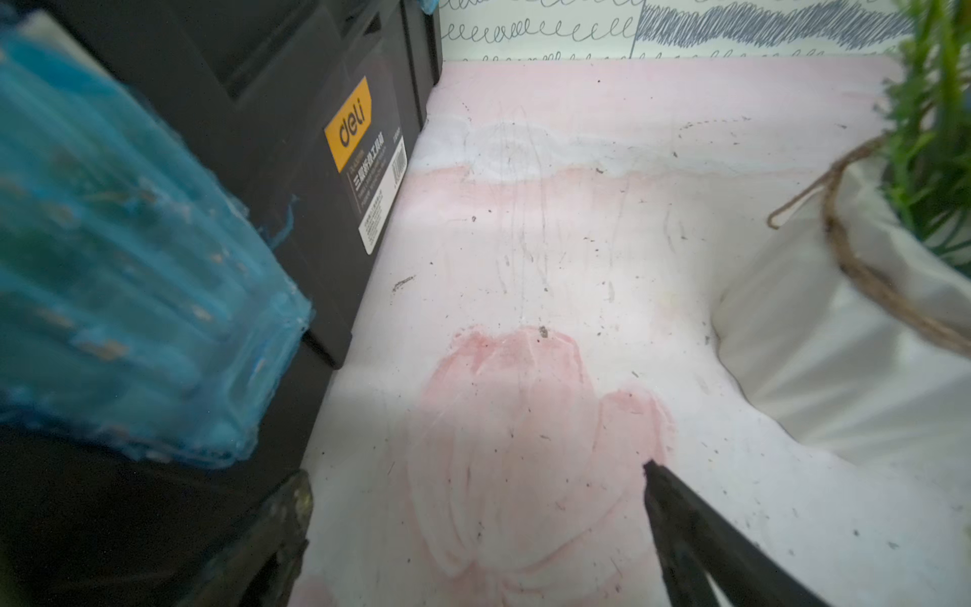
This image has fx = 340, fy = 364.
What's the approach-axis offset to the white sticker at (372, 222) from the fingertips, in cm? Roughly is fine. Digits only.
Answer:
12
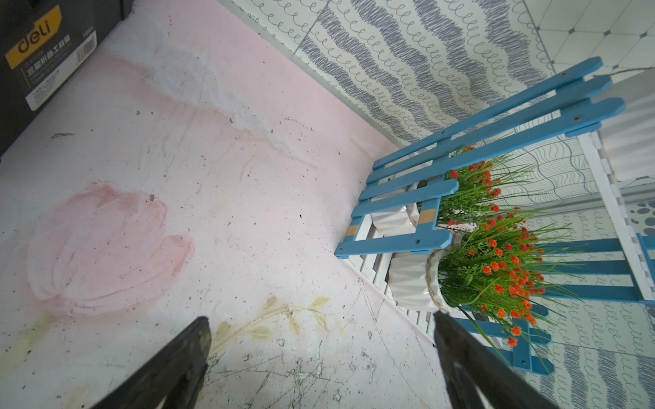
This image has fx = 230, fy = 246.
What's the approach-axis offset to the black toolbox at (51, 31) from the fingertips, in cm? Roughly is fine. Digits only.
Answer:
13
